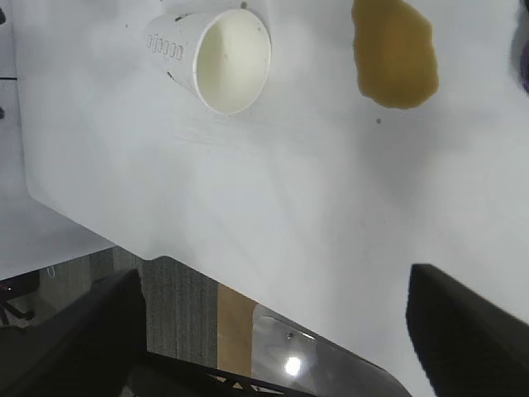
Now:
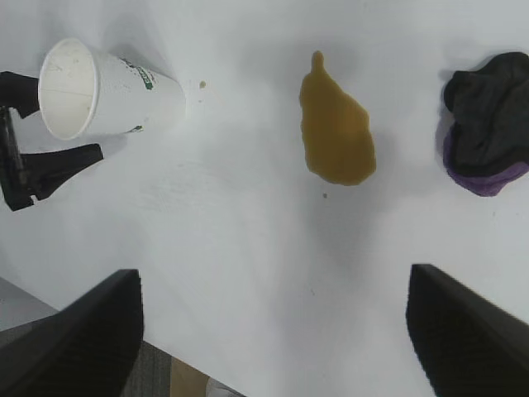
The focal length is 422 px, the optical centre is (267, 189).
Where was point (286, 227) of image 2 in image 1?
[335, 156]
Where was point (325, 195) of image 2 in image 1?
[378, 121]
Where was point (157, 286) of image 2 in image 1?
[204, 219]
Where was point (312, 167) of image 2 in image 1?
[365, 90]
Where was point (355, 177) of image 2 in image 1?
[414, 99]
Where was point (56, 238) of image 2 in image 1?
[105, 174]
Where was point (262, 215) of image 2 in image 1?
[309, 145]
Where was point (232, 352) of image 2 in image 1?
[280, 282]
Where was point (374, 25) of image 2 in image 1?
out of view
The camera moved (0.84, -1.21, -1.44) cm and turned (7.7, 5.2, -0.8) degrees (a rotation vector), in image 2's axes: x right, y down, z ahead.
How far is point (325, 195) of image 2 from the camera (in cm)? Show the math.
Match in image 1: (378, 121)
Lens distortion: small
With the camera's turn undone = (378, 121) rotated by (-7.7, -5.2, 0.8) degrees = (337, 180)
Shift in y = 180 - 195 = -15 px
Pixels from centre = 180 - 189 = -9 px
Depth = (focal length * move down - pixels from centre * move ahead) / shift = (422 * (-1.21) - (-9) * (-1.44)) / (-15) = (-510.62 - 12.96) / (-15) = -523.58 / (-15) = 34.9 cm
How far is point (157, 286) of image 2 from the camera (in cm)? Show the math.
Match in image 1: (204, 219)
Lens distortion: small
With the camera's turn undone = (204, 219) rotated by (-7.7, -5.2, 0.8) degrees = (162, 277)
Shift in y = 277 - 286 = -9 px, too small to triangulate
Estimated depth: about 46.5 cm
